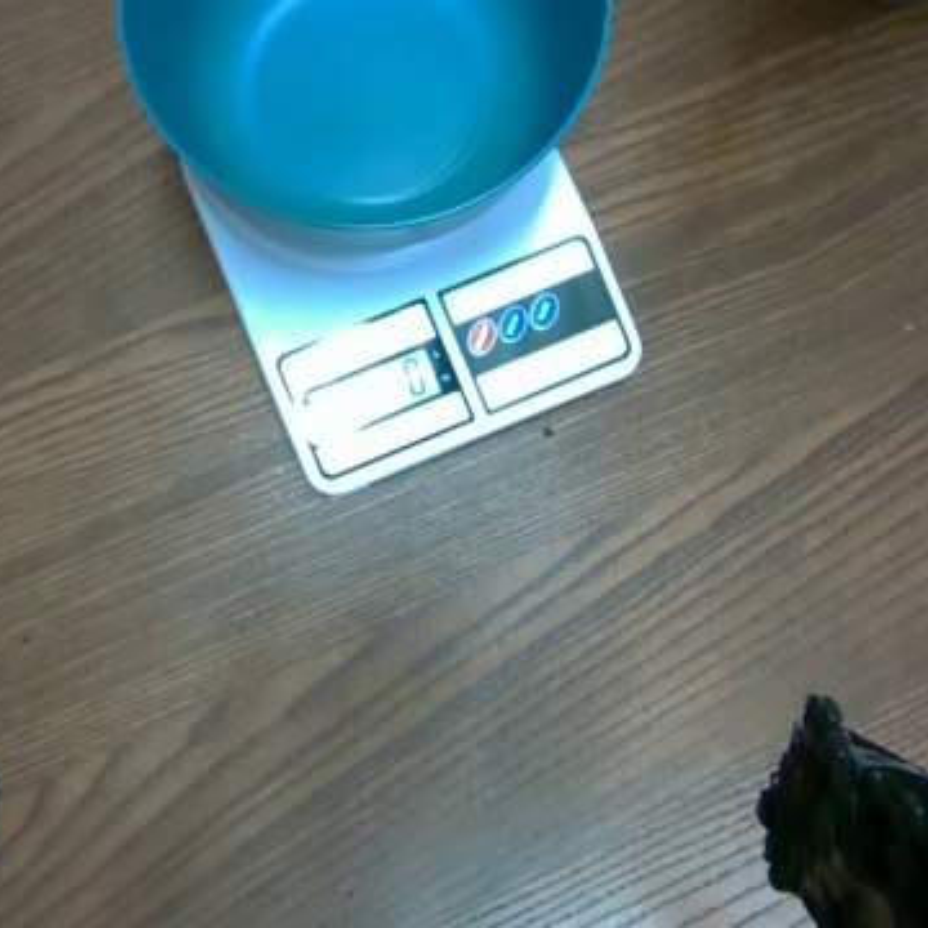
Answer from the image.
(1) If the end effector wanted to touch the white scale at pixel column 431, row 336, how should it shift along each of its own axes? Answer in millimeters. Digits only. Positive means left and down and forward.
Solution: (-14, 33, 267)
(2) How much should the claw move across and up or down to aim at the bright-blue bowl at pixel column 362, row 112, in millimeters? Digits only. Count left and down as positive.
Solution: (15, -52)
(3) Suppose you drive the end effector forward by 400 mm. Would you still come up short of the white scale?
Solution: no
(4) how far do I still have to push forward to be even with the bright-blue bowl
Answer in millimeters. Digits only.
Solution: 301
